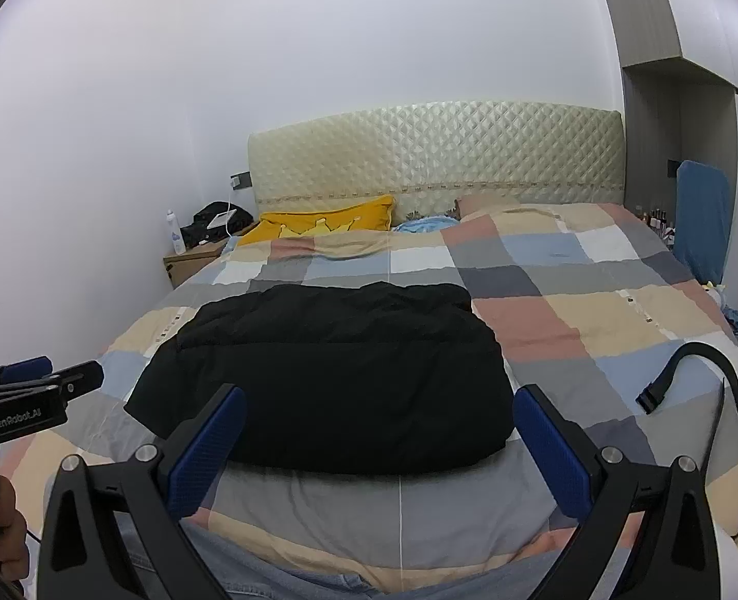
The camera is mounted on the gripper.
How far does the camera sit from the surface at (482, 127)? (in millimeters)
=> 1081 mm
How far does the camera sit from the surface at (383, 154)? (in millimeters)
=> 1239 mm
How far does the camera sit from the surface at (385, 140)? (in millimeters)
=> 1213 mm
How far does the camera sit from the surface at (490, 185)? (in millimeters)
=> 1179 mm
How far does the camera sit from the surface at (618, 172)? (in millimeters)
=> 969 mm
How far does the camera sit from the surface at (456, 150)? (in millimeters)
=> 1155 mm
